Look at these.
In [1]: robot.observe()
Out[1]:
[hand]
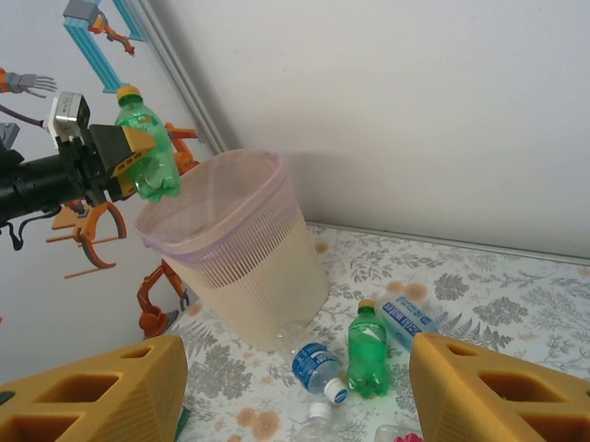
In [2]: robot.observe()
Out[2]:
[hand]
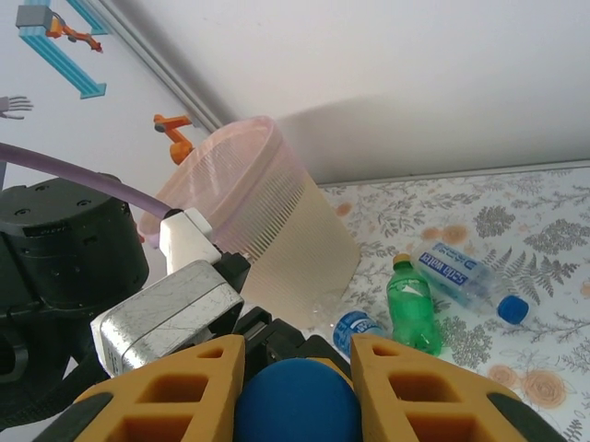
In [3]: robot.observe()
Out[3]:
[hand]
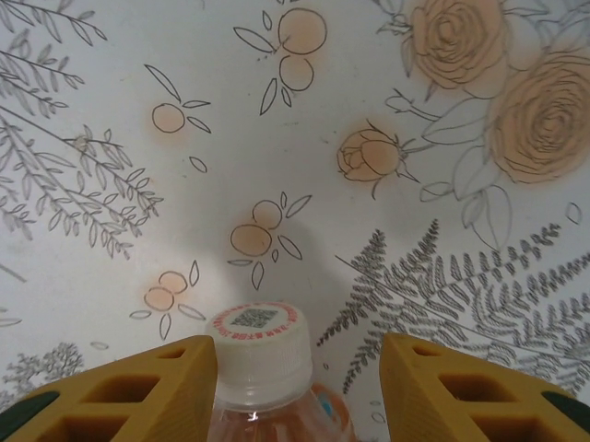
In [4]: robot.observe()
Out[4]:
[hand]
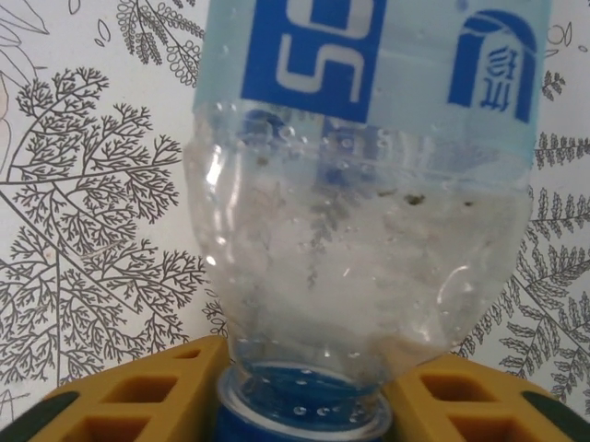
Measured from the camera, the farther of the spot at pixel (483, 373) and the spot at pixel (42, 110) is the spot at pixel (42, 110).
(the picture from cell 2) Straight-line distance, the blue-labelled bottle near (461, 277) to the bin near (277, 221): 26 cm.
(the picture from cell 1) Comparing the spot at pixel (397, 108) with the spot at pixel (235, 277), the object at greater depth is the spot at pixel (397, 108).
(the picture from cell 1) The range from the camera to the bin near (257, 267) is 57 cm.
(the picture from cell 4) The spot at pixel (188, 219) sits 10 cm from the camera.
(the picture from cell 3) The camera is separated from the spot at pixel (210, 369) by 9 cm.
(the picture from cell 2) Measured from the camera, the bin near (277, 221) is 52 cm away.
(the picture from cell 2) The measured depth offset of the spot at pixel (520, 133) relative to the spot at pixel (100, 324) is 48 cm.
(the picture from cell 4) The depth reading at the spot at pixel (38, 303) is 9 cm.
